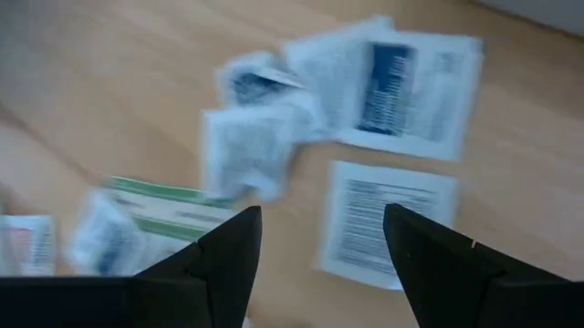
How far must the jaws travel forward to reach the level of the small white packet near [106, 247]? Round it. about 5 cm
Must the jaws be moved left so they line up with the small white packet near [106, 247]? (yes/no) yes
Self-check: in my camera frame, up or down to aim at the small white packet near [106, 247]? down
